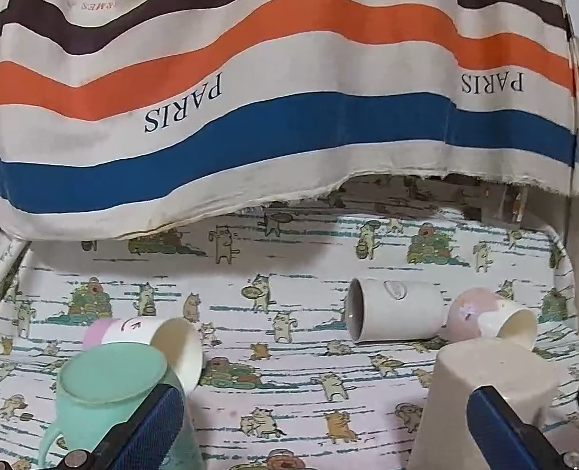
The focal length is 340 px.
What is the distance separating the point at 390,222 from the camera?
1.521 ft

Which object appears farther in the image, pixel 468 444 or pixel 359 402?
pixel 359 402

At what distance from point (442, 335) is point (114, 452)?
42.0 cm

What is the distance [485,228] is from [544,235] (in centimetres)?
15.1

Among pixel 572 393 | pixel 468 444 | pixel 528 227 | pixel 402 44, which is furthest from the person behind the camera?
pixel 528 227

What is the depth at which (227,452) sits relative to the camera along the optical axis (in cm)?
20.8

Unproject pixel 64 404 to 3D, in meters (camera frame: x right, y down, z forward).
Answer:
(-0.123, 0.082, 0.132)

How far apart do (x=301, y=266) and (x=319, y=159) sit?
16.3 centimetres

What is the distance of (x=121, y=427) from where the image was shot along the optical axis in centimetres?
7.7

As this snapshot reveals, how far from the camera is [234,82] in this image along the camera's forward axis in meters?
0.345

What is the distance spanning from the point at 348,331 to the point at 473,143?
36.3 cm

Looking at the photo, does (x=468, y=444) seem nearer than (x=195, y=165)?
Yes

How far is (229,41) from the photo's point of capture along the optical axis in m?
0.367

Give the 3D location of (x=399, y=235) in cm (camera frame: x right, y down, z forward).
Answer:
(15.7, -0.2, 46.6)

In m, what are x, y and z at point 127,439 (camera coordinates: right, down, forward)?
(-0.046, 0.053, 0.072)

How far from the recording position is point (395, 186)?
61.6 cm

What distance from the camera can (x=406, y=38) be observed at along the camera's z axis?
1.240ft

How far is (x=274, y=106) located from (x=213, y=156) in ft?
0.267

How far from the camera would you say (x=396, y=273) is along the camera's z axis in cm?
47.0

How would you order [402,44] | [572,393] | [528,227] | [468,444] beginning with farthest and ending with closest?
[528,227]
[402,44]
[572,393]
[468,444]

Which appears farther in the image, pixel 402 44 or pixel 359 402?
pixel 402 44

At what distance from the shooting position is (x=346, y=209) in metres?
0.520

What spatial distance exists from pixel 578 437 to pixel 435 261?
0.329 m
